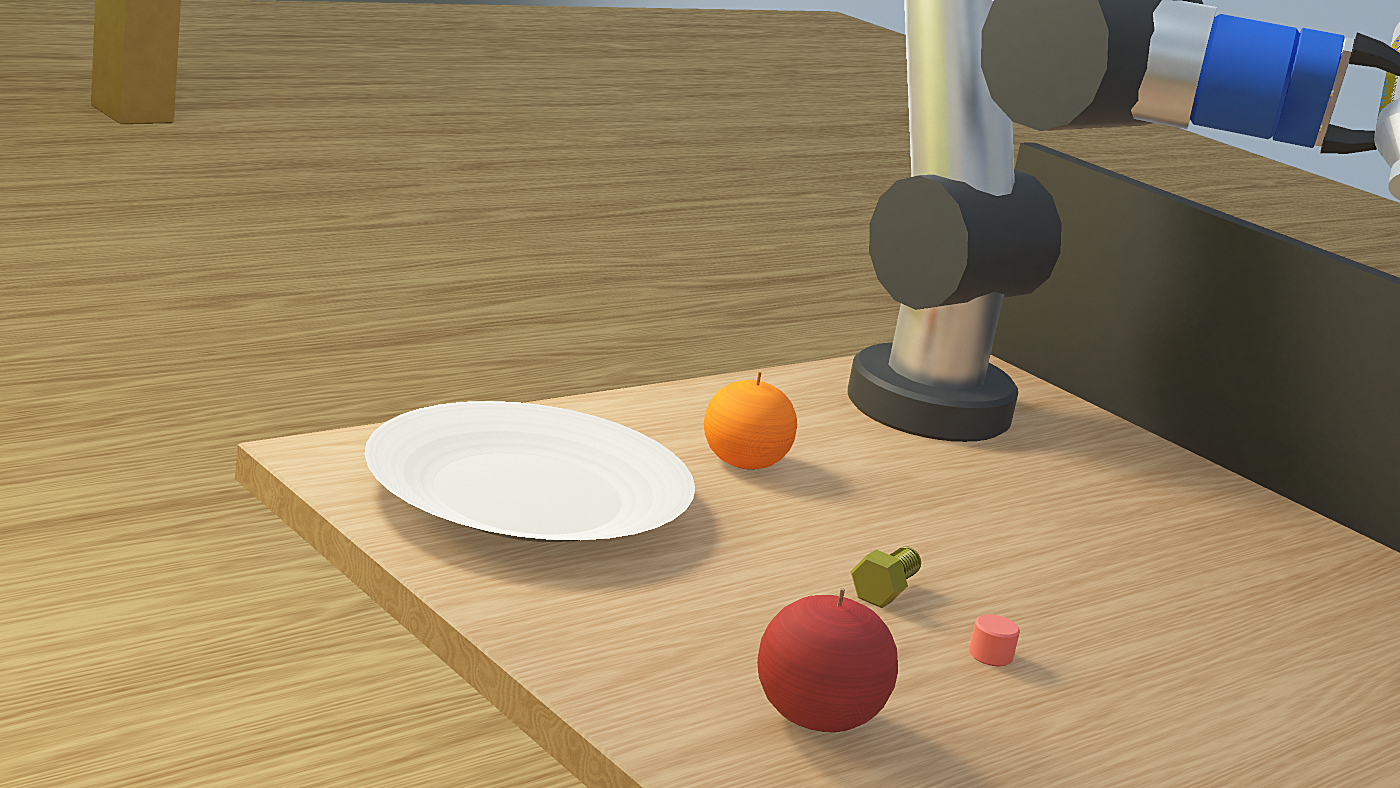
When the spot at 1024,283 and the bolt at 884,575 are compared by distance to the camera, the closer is the bolt at 884,575.
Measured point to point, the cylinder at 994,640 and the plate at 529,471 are 0.4 m apart.
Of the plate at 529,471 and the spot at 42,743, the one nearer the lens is the plate at 529,471.
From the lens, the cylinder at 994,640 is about 1.2 m away.
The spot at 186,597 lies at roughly 2.4 m from the camera.
